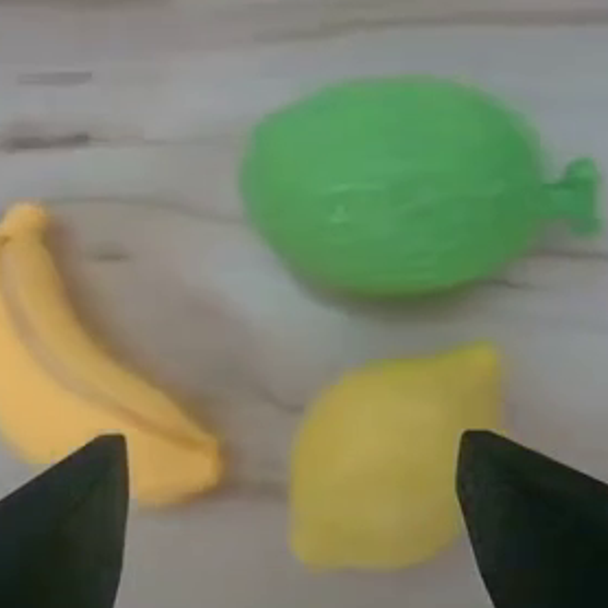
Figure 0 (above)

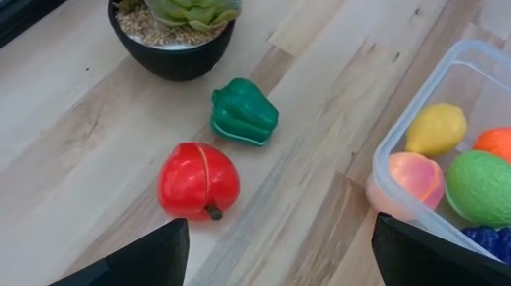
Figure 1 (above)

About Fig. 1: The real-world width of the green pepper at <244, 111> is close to 2 inches.
